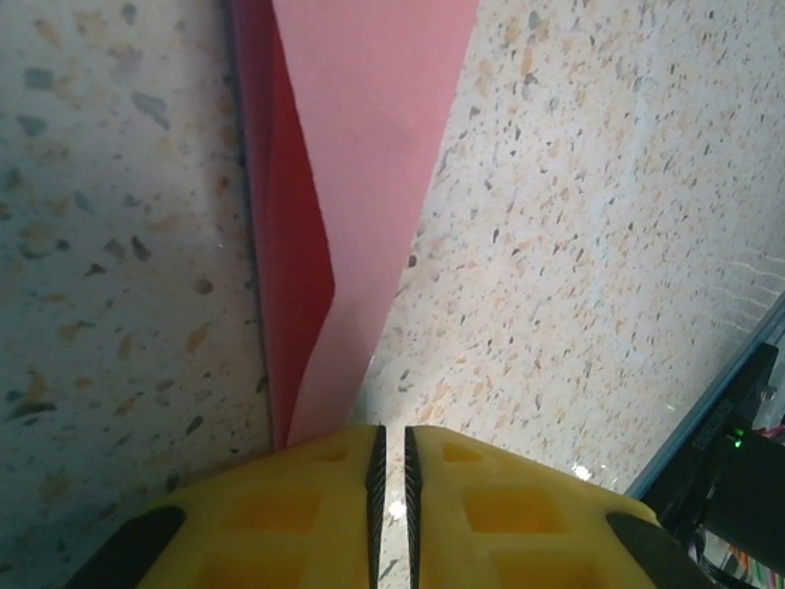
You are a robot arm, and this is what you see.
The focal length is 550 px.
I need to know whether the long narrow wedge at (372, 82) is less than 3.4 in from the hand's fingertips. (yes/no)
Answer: Yes.
